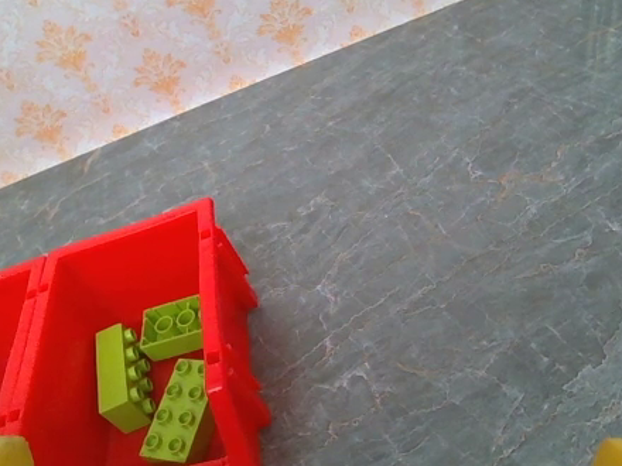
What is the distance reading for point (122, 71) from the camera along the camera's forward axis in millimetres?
583

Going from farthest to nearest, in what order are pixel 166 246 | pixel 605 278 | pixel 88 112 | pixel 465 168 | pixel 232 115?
pixel 88 112 > pixel 232 115 > pixel 465 168 > pixel 166 246 > pixel 605 278

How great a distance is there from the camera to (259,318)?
14.93 inches

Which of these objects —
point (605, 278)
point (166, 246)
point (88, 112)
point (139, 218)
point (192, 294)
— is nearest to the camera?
point (605, 278)

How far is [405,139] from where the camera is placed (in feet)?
1.504

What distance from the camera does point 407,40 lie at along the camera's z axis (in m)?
0.557

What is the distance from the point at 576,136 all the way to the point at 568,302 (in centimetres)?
14.6

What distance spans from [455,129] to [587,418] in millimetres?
250

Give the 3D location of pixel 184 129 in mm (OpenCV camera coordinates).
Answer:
(-130, -106, 573)

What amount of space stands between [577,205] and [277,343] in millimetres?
217

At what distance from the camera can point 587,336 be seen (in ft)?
0.989

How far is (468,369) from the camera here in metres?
0.309

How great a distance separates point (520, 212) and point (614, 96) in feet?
0.435

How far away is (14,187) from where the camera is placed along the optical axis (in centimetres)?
60.3

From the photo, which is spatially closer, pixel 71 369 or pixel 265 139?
pixel 71 369

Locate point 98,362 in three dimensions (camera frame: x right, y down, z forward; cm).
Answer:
(-13.6, 8.3, 34.9)

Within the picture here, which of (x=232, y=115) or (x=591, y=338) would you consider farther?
(x=232, y=115)

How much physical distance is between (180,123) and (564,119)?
36.8cm

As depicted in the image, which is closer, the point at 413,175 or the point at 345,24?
the point at 413,175

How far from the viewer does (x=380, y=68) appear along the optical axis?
0.538 meters

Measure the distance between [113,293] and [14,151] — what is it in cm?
32.9

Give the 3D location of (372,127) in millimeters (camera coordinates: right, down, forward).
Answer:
(53, -90, 481)

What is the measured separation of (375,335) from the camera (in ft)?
1.125
